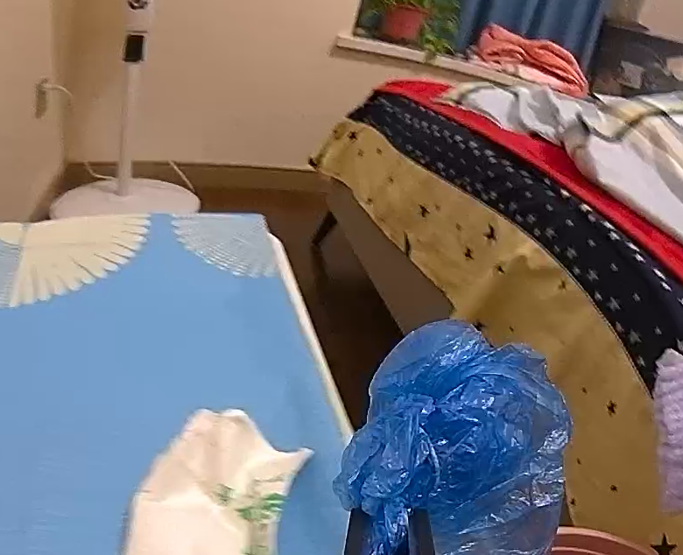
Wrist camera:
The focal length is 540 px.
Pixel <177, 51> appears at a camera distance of 135.2 centimeters.
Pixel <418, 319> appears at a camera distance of 77.6 centimeters.
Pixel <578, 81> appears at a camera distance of 170.6 centimeters.
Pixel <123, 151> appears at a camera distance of 125.8 centimeters.
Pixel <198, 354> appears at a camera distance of 37.4 centimeters.
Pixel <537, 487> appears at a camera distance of 12.0 centimeters.
